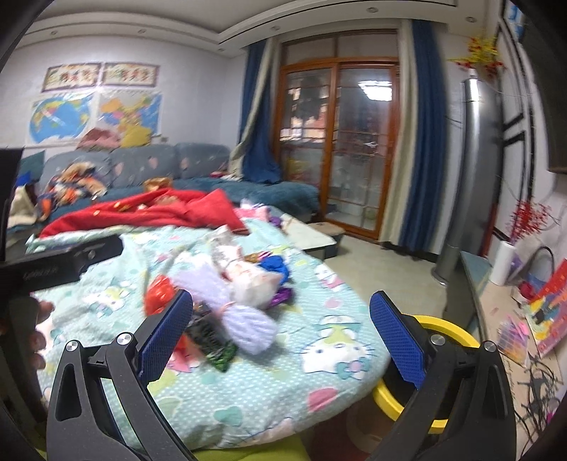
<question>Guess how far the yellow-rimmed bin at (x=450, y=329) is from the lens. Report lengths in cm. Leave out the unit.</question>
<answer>32.3</answer>
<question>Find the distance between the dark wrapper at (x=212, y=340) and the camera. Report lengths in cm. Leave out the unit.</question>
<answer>20.6</answer>
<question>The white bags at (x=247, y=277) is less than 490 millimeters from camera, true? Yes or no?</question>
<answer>Yes.</answer>
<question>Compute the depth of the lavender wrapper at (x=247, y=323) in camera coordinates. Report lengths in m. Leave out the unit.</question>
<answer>0.230</answer>
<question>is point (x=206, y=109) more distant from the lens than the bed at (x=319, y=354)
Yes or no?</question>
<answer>Yes.</answer>
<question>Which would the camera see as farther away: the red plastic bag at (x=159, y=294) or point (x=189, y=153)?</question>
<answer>point (x=189, y=153)</answer>
